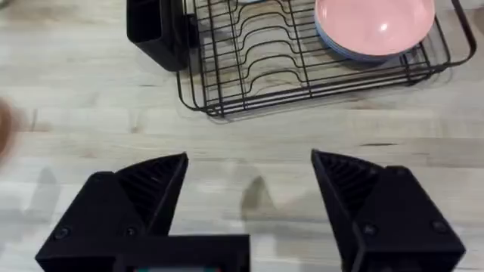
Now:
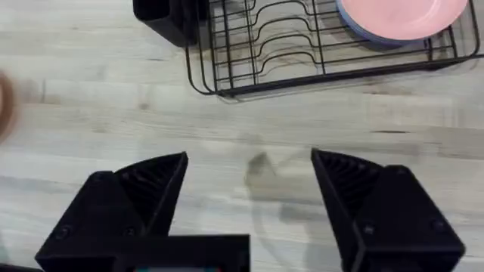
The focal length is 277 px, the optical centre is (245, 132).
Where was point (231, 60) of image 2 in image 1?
[220, 82]
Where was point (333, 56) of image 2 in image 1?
[316, 75]
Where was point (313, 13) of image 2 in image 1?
[295, 38]
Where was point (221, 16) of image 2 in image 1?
[211, 43]
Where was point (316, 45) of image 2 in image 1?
[300, 66]
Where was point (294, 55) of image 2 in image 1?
[281, 75]
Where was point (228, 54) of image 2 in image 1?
[217, 77]
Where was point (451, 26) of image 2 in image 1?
[423, 45]
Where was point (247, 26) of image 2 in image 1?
[235, 51]
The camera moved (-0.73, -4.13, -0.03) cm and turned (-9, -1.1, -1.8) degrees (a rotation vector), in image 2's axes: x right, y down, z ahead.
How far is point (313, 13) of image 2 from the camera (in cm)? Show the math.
Same point in image 1: (295, 38)
Lens distortion: small
Without the rotation = (295, 38) rotated by (9, 1.1, 1.8) degrees = (308, -12)
Parallax in y = -12 - 13 = -25 px
Pixels from centre = -12 - 132 = -144 px
Depth = (focal length * move down - pixels from centre * move ahead) / parallax = (277 * (-4.13) - (-144) * (-0.03)) / (-25) = (-1144.01 - 4.32) / (-25) = -1148.33 / (-25) = 45.9 cm
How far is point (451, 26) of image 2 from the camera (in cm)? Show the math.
Same point in image 1: (423, 45)
Lens distortion: small
Without the rotation = (423, 45) rotated by (9, 1.1, 1.8) degrees = (446, -1)
Parallax in y = -1 - 26 = -27 px
Pixels from centre = -1 - 132 = -133 px
Depth = (focal length * move down - pixels from centre * move ahead) / parallax = (277 * (-4.13) - (-133) * (-0.03)) / (-27) = (-1144.01 - 3.99) / (-27) = -1148 / (-27) = 42.5 cm
